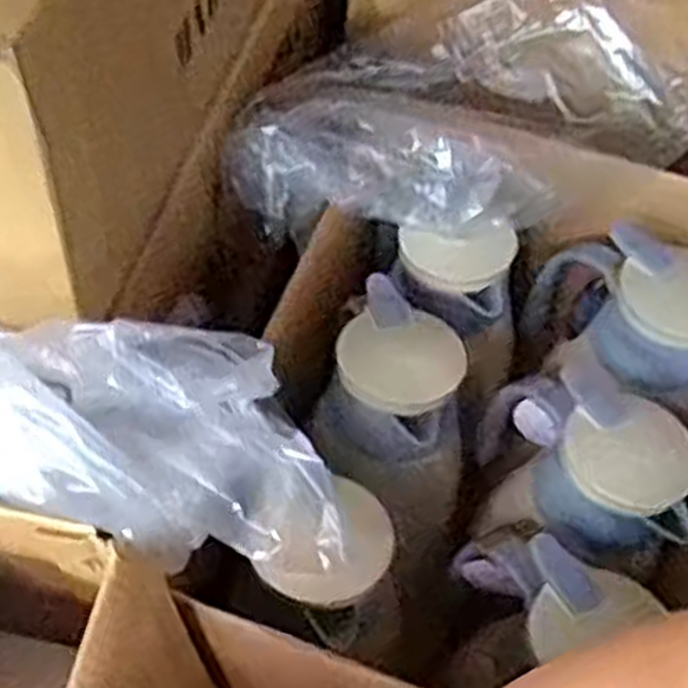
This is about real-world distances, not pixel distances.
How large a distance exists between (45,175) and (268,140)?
0.23 metres

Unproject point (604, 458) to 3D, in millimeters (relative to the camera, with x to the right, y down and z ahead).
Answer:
(163, 73, 668)

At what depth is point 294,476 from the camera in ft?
1.76

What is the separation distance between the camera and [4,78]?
1.480ft

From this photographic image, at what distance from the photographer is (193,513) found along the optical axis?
55.1 centimetres

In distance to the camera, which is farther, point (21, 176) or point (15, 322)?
point (15, 322)

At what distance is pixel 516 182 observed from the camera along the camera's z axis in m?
0.78

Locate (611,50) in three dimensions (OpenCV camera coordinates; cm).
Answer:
(20.2, -22.2, 82.4)

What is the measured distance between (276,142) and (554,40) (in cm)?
25.9

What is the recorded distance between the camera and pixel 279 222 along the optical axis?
73.6cm

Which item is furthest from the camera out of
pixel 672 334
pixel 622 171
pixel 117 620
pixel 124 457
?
pixel 622 171

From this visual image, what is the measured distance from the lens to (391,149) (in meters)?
0.73

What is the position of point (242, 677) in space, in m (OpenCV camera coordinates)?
(-0.056, 0.184, 0.568)

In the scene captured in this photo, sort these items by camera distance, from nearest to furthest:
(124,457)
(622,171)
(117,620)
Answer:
(117,620) < (124,457) < (622,171)

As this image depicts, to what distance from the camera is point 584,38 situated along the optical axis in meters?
0.82

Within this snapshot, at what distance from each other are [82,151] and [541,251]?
0.48 m

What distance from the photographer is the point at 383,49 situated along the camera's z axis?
852 mm

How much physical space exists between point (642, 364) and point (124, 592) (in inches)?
17.49

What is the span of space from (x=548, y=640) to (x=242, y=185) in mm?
363

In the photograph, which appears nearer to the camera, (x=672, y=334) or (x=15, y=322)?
(x=15, y=322)

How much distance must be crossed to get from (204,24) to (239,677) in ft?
1.35

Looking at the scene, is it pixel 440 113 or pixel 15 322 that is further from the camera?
pixel 440 113

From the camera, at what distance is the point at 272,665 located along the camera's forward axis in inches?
21.39
